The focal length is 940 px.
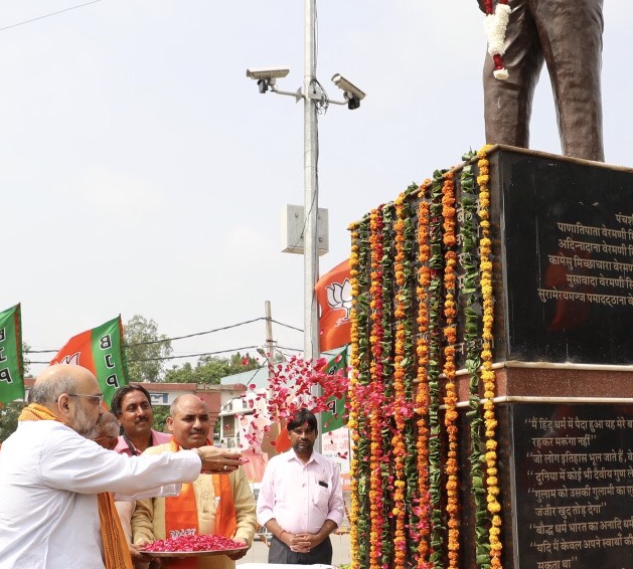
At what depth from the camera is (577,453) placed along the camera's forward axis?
12.4 feet

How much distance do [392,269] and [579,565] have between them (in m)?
1.57

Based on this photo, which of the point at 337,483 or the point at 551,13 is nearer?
the point at 551,13

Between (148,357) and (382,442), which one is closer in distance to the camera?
(382,442)

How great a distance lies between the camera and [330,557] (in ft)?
21.6

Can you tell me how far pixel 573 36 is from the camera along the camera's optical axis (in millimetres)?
4467

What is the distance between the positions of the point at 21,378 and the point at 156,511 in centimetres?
676

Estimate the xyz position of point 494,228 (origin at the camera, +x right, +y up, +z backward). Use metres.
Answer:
(0.71, 0.22, -3.84)

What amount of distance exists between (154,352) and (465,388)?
56.0 m

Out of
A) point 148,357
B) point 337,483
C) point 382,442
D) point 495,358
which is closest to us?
point 495,358

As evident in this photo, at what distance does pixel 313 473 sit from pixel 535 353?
2.96 m

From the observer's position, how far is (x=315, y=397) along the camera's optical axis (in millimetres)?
5502

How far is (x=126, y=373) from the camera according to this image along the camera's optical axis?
1351cm

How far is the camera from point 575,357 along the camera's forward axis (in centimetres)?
387

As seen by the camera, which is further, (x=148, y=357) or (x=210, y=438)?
(x=148, y=357)

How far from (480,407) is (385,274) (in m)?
1.04

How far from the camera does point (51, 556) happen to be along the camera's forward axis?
3562 mm

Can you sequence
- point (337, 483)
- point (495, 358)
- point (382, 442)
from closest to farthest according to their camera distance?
point (495, 358), point (382, 442), point (337, 483)

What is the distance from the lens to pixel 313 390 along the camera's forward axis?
5.69 metres

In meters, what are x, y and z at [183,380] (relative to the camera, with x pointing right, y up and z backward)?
(-8.11, -5.90, -56.52)

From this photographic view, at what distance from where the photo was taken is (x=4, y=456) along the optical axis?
3.62m

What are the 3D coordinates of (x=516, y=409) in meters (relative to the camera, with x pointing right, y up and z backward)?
(0.77, -0.49, -3.66)

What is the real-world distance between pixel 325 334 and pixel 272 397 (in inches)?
262
